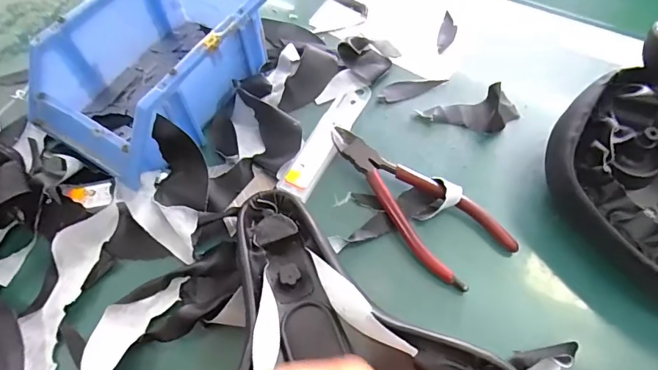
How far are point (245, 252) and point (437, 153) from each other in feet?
0.590

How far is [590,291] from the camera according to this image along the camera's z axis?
29.9 cm

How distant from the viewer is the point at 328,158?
34.9 cm

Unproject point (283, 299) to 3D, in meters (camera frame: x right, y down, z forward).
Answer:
(-0.028, 0.070, 0.264)

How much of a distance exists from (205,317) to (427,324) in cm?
14.5

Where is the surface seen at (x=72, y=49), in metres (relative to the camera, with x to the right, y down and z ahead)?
(-0.205, -0.108, 0.349)

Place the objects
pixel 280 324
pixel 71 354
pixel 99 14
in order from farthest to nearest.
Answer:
pixel 99 14
pixel 71 354
pixel 280 324

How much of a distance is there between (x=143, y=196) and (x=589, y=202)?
0.312m

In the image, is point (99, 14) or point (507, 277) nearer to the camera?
point (507, 277)

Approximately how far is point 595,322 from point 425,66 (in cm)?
24.8

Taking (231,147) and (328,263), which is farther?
(231,147)

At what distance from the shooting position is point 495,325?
0.293m

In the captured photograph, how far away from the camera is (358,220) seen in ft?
1.071

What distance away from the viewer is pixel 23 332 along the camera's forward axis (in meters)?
0.287

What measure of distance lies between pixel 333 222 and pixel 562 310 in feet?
0.546

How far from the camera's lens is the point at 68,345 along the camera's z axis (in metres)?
0.289

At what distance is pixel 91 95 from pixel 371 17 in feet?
0.884

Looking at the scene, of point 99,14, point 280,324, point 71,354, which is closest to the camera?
point 280,324

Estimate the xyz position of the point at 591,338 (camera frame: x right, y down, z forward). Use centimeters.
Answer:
(17.1, 10.0, 28.4)

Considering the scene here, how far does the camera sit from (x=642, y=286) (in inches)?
11.44

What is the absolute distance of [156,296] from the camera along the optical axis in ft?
0.977

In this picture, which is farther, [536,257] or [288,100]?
[288,100]

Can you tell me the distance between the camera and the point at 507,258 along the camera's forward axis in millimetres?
314
